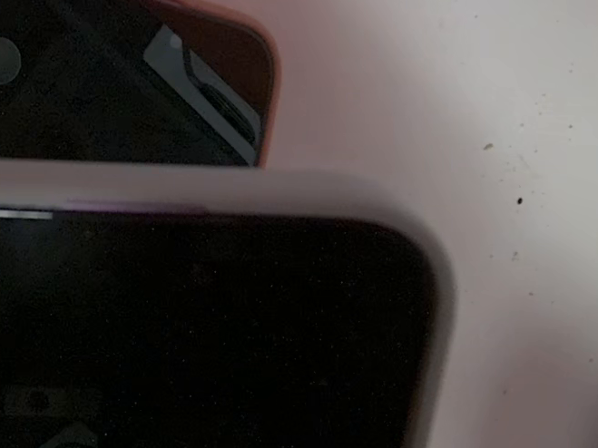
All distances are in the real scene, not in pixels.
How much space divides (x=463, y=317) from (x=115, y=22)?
14.1 centimetres

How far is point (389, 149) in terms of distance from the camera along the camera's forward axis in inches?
7.33

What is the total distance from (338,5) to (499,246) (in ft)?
0.297

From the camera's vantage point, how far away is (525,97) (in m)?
0.209

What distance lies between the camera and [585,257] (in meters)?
0.236

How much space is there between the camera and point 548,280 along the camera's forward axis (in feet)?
0.753

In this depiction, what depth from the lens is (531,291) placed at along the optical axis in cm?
22.6

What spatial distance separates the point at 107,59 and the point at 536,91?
13.9 centimetres

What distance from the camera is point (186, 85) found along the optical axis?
137 millimetres

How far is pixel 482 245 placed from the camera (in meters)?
0.211

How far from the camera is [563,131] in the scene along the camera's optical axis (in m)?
0.220

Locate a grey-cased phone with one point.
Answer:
[138,385]

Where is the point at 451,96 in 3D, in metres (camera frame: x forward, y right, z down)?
(0.194, 0.041, -0.035)

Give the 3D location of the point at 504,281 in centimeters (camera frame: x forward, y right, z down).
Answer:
(21.9, 6.0, 1.6)
